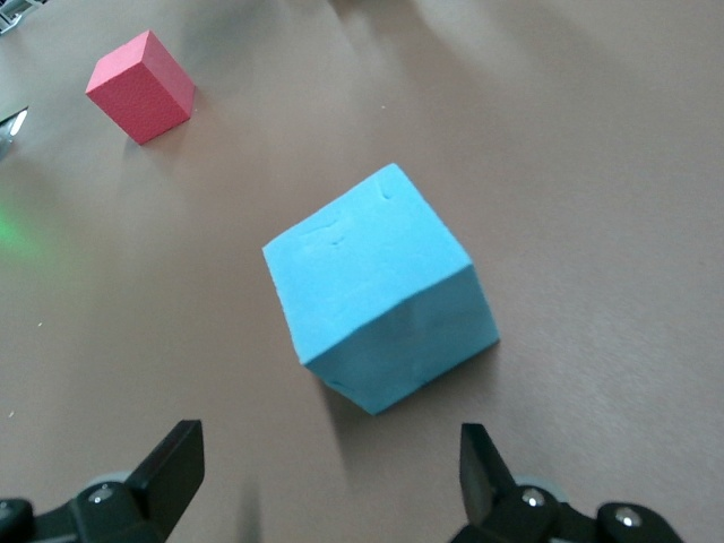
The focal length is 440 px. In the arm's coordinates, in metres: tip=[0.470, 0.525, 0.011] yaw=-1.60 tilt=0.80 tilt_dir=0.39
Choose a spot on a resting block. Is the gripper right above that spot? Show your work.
Resting block: at (386, 308)
Going straight down, the gripper lands at: (357, 444)
Gap right in the image ≈ 0.035 m
Gap up in the image ≈ 0.024 m
Image right, in the arm's axes = (cos(yaw), sin(yaw)) = (cos(-1.60), sin(-1.60)) = (-0.029, -1.000)
Image up, in the arm's axes = (-sin(yaw), cos(yaw)) = (1.000, -0.029)
Move = gap right · image right + gap up · image up = 0.035 · (-0.029, -1.000) + 0.024 · (1.000, -0.029) = (0.023, -0.036) m
Target = tip + move = (0.470, 0.525) + (0.023, -0.036) = (0.493, 0.489) m
Distance to move = √(0.023² + (-0.036)²) = 0.043 m
Lined up (within 0.02 m)? 0.043 ≥ 0.02, so no
